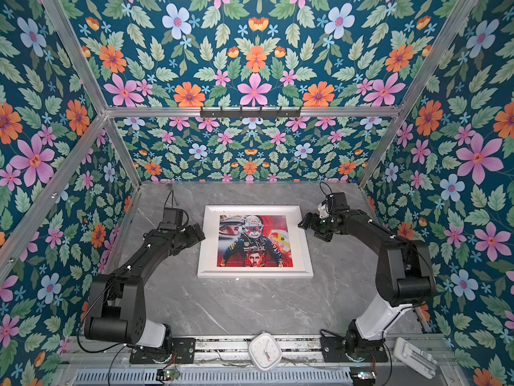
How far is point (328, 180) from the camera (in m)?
1.259
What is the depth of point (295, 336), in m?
0.786
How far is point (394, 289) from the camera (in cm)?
48.4
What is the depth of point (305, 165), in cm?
118.6
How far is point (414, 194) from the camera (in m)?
0.907
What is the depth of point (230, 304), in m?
0.847
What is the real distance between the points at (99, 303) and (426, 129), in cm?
111.8
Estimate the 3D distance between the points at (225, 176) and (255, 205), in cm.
23.7
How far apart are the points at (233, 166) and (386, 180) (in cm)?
71.7
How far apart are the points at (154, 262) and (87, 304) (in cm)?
15.8
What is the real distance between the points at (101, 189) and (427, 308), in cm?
132.3
